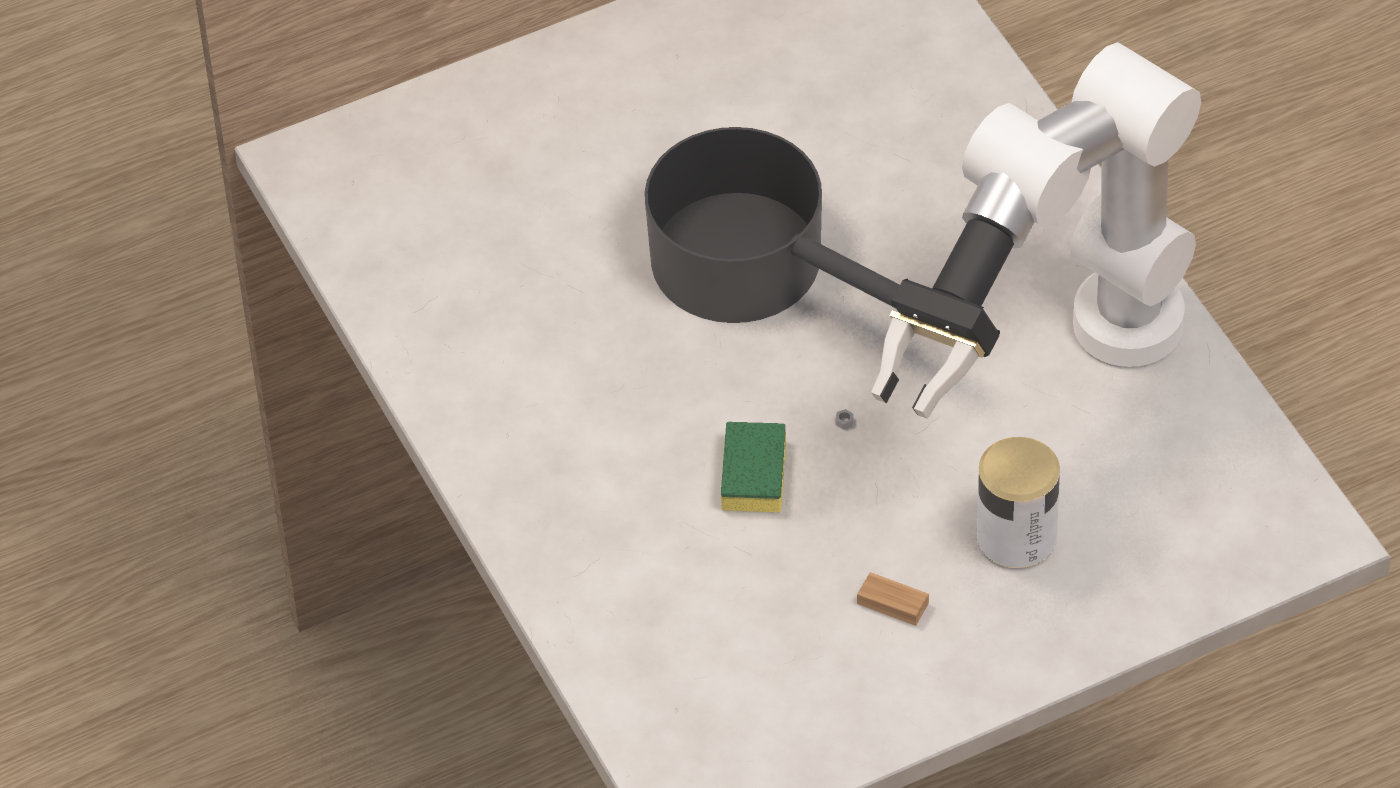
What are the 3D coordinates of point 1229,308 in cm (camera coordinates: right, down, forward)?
(61.9, -10.0, 584.0)

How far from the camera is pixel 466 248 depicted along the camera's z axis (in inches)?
191.41

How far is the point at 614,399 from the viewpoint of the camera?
4739 millimetres

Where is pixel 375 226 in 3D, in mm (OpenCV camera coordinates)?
(-317, -164, 4883)

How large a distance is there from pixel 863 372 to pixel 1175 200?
1281mm

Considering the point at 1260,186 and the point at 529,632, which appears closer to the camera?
the point at 529,632

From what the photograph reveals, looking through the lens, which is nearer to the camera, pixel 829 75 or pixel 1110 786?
pixel 829 75

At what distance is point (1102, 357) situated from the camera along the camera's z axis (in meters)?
4.742

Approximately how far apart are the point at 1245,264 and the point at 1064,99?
0.333 meters

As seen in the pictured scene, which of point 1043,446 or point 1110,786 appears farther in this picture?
point 1110,786

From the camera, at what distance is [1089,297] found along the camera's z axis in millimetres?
4756

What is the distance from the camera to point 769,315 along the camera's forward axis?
479.5 centimetres

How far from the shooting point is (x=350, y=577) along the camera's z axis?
5.556 m

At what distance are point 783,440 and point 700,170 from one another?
33.1 cm

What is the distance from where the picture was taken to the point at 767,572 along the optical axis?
15.114 ft

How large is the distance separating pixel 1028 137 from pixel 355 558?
130.9cm

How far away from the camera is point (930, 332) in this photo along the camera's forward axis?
4.479m
